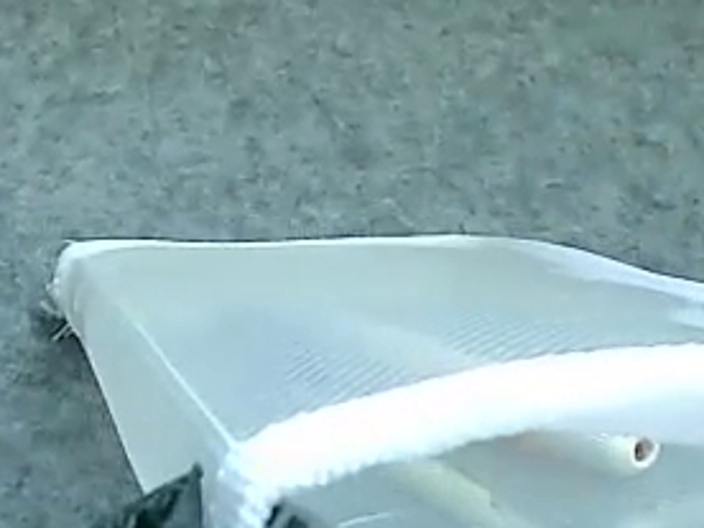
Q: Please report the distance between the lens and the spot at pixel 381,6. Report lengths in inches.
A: 14.0 in
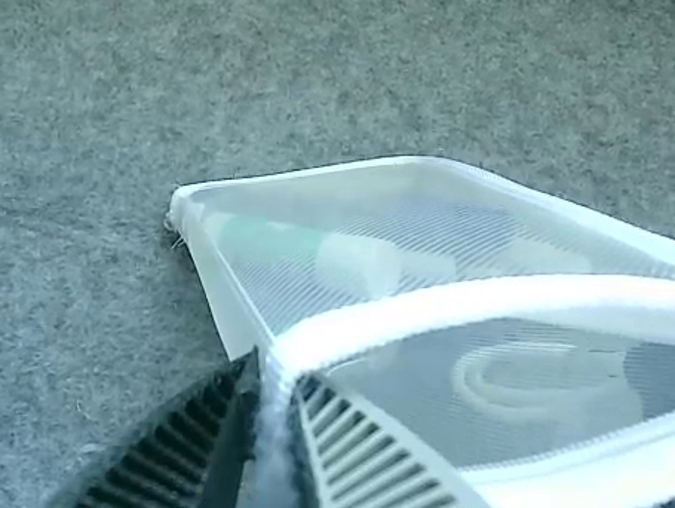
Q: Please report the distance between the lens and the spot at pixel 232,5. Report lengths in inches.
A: 13.1 in
